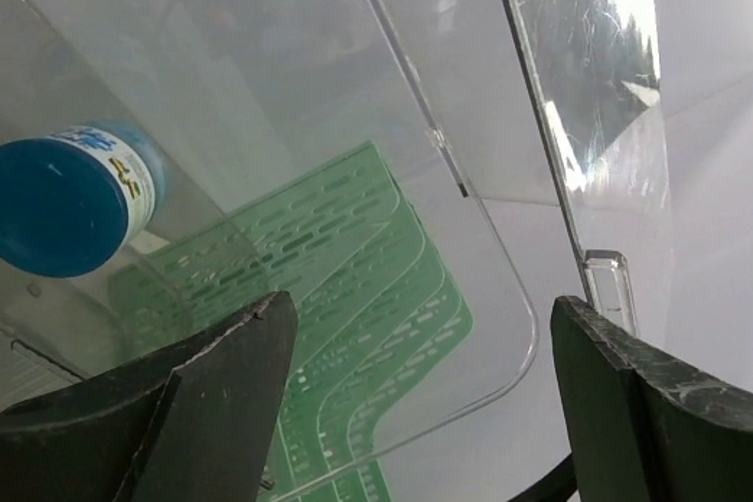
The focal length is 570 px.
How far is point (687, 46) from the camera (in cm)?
86.4
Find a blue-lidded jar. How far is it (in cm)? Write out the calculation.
Position in the image: (68, 202)
Endpoints: (79, 126), (79, 276)
Size in the image = 276 - 126 = 150 px
Actual size ≈ 7.2 cm
Depth = focal length × actual size / size in the image = 570 × 7.2 / 150 = 27.4 cm
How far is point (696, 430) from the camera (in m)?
0.066
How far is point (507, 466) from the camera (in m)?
0.838
